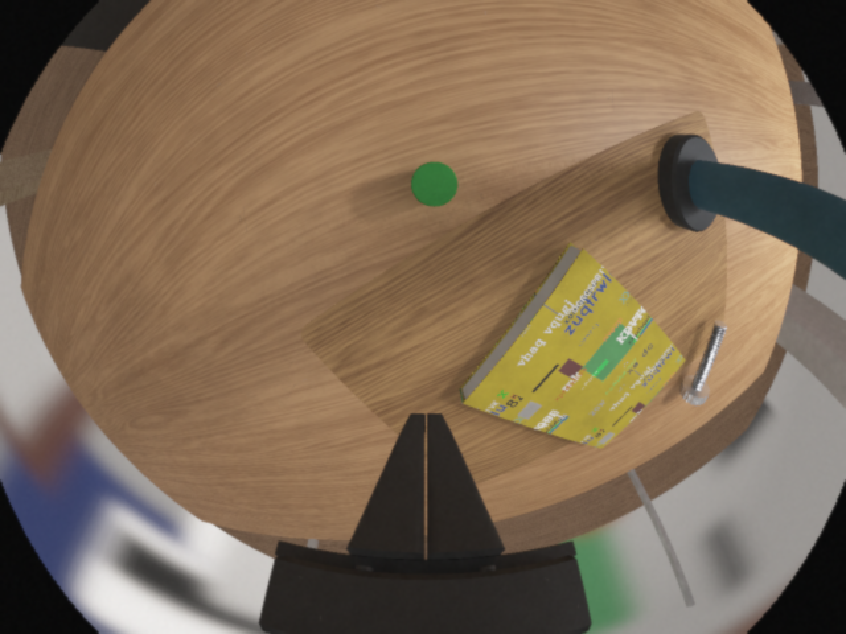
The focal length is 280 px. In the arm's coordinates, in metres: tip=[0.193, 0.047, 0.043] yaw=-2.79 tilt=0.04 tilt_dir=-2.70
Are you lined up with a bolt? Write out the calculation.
Bolt: at (695, 386)
Going straight down, the gripper lands at: (421, 316)
Error right in the picture: about 0.363 m
Error up in the picture: about -0.098 m
Picture right, in the arm's axes = (cos(yaw), sin(yaw)) = (cos(-2.79), sin(-2.79)) = (-0.939, -0.344)
Picture up, in the arm's axes = (-sin(yaw), cos(yaw)) = (0.344, -0.939)
Move = error right * picture right + error up * picture up = 0.363 * (-0.939, -0.344) + (-0.098) * (0.344, -0.939) = (-0.375, -0.033) m
New position = tip + move = (0.193, 0.047) + (-0.375, -0.033) = (-0.182, 0.014) m
Length of the move = sqrt((-0.375)^2 + (-0.033)^2) = 0.376 m
Lined up (within 0.02 m)? 0.376 >= 0.02, so no
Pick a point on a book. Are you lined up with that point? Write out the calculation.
Book: at (575, 357)
Going straight down, the gripper lands at: (421, 316)
Error right in the picture: about 0.129 m
Error up in the picture: about -0.030 m
Picture right, in the arm's axes = (cos(yaw), sin(yaw)) = (cos(-2.79), sin(-2.79)) = (-0.939, -0.344)
Picture up, in the arm's axes = (-sin(yaw), cos(yaw)) = (0.344, -0.939)
Move = error right * picture right + error up * picture up = 0.129 * (-0.939, -0.344) + (-0.030) * (0.344, -0.939) = (-0.131, -0.016) m
New position = tip + move = (0.193, 0.047) + (-0.131, -0.016) = (0.062, 0.031) m
Length of the move = sqrt((-0.131)^2 + (-0.016)^2) = 0.132 m
Lined up (within 0.02 m)? 0.132 >= 0.02, so no
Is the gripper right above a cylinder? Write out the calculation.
Cylinder: at (434, 184)
Going straight down, the gripper lands at: (421, 316)
Error right in the picture: about 0.008 m
Error up in the picture: about 0.096 m
Picture right, in the arm's axes = (cos(yaw), sin(yaw)) = (cos(-2.79), sin(-2.79)) = (-0.939, -0.344)
Picture up, in the arm's axes = (-sin(yaw), cos(yaw)) = (0.344, -0.939)
Move = error right * picture right + error up * picture up = 0.008 * (-0.939, -0.344) + 0.096 * (0.344, -0.939) = (0.026, -0.093) m
New position = tip + move = (0.193, 0.047) + (0.026, -0.093) = (0.219, -0.046) m
Length of the move = sqrt(0.026^2 + (-0.093)^2) = 0.097 m
Lined up (within 0.02 m)? 0.097 >= 0.02, so no
